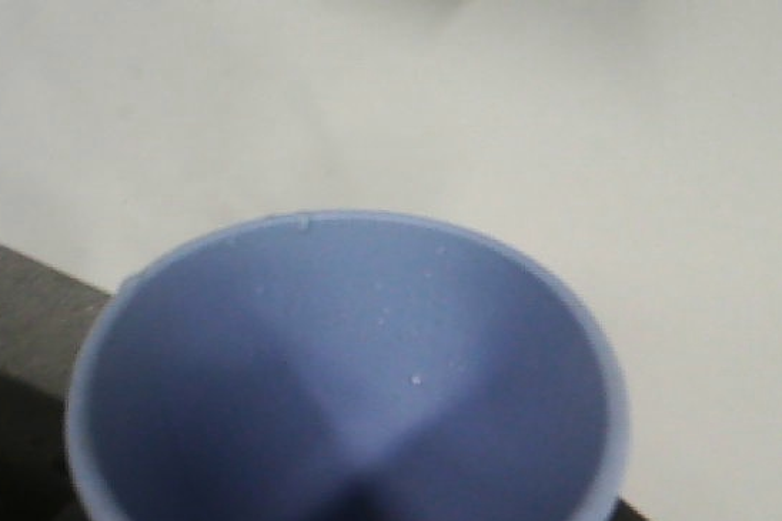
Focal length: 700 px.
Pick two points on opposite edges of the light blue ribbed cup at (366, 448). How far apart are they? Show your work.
Physical size ≈ 7.8 cm
Edges: (66, 448), (625, 448)
Apparent size = 625 - 66 = 559 px
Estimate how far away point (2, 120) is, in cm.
41.4
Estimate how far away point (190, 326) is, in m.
0.133
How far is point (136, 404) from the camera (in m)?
0.119
